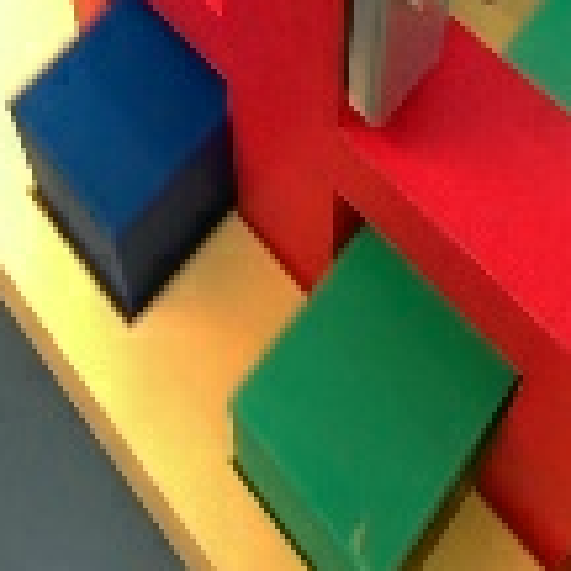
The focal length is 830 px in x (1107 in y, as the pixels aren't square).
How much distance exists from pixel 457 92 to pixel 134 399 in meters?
0.09

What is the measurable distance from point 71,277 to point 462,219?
0.10 metres

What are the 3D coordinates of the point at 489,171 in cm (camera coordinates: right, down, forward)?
(3.5, -1.5, 14.3)

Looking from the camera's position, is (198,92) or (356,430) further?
(198,92)

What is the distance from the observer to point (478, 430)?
0.509 feet

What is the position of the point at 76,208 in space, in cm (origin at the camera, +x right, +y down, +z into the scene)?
(-4.6, -1.3, 17.9)

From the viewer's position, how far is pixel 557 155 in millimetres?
144

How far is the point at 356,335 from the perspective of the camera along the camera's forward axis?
0.529ft

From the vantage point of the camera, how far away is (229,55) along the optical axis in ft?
0.54

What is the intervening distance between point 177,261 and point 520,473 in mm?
84

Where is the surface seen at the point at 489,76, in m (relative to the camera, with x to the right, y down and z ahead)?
(0.037, -0.029, 0.150)

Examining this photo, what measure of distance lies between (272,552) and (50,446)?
9.0cm

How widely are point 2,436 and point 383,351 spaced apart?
0.13 metres

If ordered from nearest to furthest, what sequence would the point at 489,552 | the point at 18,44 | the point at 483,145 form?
the point at 483,145, the point at 489,552, the point at 18,44

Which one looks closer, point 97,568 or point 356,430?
point 356,430

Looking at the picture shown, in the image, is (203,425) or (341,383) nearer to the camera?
(341,383)

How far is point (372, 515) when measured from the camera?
150 millimetres

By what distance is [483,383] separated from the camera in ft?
0.52

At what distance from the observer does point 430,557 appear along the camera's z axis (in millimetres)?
176

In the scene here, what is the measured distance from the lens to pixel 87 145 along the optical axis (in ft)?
0.58

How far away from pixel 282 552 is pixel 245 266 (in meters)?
0.05

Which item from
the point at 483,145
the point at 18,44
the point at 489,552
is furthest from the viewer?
the point at 18,44

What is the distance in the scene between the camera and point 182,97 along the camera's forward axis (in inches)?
7.08
